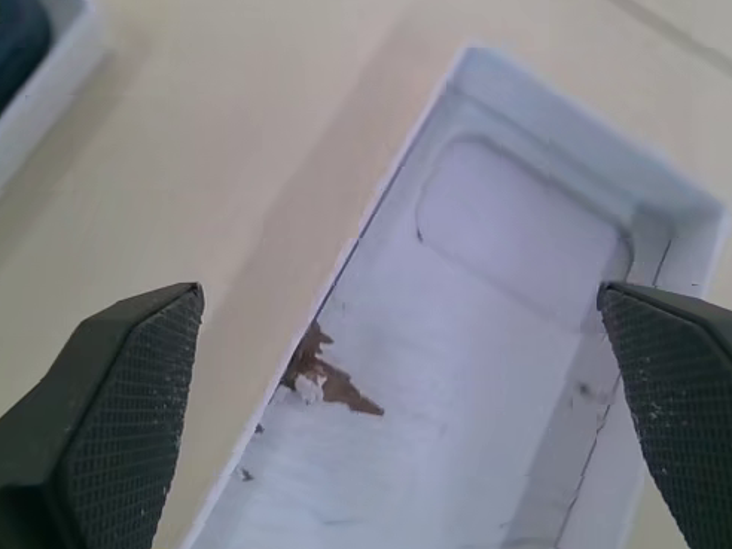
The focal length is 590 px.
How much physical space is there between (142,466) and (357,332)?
102 mm

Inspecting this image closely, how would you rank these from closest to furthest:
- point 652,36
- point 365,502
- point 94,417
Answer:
point 94,417
point 365,502
point 652,36

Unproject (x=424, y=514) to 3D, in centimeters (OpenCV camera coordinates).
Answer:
(1.7, 6.8, 16.9)

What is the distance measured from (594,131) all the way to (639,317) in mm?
123

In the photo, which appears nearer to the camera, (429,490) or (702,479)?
(702,479)

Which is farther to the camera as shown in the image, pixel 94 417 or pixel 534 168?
pixel 534 168

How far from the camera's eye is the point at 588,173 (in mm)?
208

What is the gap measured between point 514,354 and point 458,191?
5.6 centimetres

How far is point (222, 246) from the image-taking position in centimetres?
16.8

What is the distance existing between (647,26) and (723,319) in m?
0.21

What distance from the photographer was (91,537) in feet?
0.20

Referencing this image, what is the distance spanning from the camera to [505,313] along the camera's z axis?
7.55 inches

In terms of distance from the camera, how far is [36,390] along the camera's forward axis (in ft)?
0.21

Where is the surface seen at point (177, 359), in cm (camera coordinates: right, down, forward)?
(-2.9, 1.3, 9.1)

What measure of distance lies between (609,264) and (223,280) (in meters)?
0.13

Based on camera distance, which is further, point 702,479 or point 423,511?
point 423,511

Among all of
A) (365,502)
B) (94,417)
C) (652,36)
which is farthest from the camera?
(652,36)

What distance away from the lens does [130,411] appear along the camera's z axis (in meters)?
0.07

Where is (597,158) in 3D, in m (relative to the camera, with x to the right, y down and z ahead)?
(0.080, -0.040, 0.204)

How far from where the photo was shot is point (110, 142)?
0.17 m

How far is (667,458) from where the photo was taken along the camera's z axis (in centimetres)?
8.4

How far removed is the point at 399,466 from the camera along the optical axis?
17.0cm
